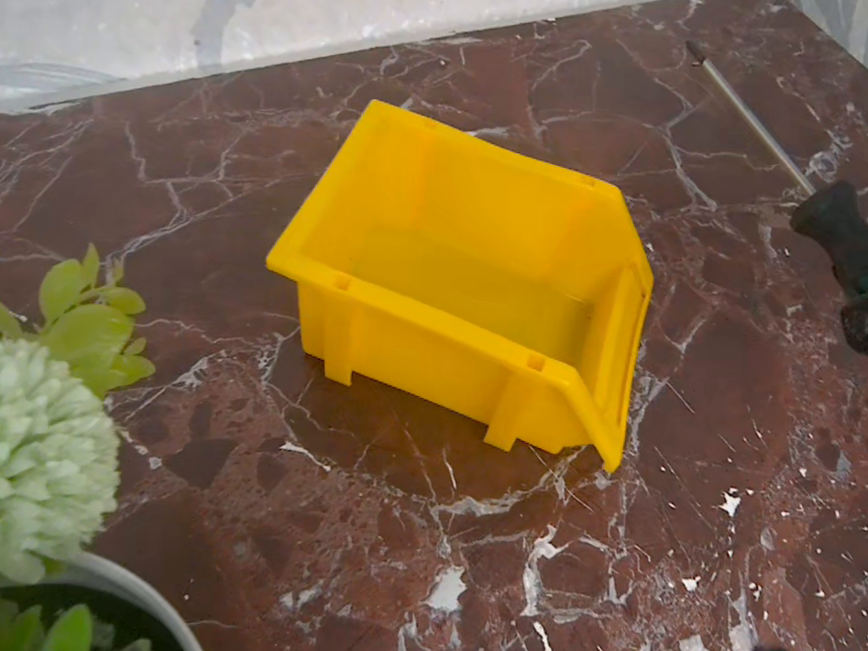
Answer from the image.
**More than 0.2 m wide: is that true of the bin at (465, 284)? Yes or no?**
no

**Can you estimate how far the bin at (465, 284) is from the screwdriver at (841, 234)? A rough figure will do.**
~20 cm

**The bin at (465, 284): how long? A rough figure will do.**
~19 cm

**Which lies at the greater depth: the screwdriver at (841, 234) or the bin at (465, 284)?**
the bin

